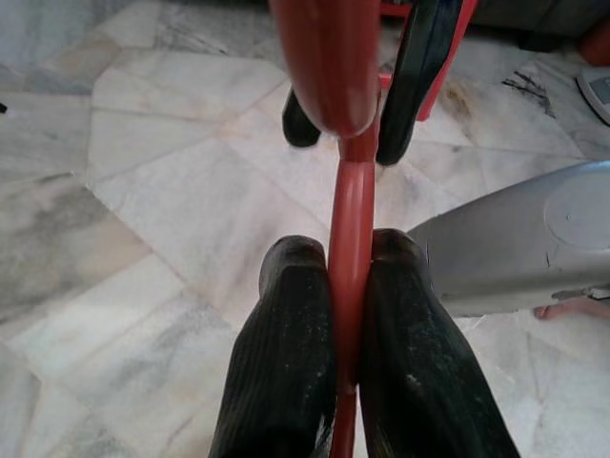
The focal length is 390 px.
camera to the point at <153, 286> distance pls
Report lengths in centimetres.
About 82 centimetres.

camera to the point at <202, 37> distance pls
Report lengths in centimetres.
About 114 centimetres.

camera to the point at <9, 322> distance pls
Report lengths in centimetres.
About 75 centimetres.

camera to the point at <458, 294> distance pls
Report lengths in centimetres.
About 25 centimetres.

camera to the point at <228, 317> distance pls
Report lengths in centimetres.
About 81 centimetres.

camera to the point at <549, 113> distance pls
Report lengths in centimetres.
About 123 centimetres.

